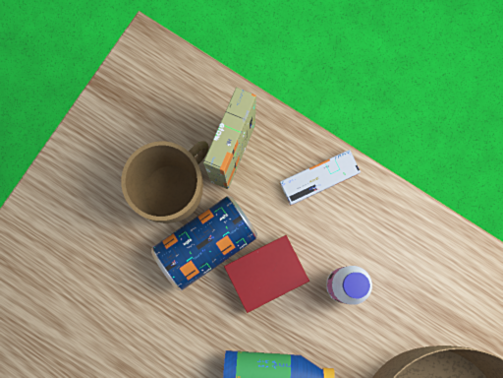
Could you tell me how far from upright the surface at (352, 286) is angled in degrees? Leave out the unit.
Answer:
90
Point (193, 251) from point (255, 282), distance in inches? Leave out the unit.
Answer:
3.5
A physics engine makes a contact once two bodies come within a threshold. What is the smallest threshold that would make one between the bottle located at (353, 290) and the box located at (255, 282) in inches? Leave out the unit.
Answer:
0.9
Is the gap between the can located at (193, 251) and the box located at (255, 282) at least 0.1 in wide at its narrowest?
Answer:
yes
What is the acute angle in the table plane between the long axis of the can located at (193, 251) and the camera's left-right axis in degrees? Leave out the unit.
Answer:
35
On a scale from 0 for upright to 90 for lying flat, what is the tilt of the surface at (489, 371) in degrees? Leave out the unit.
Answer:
7
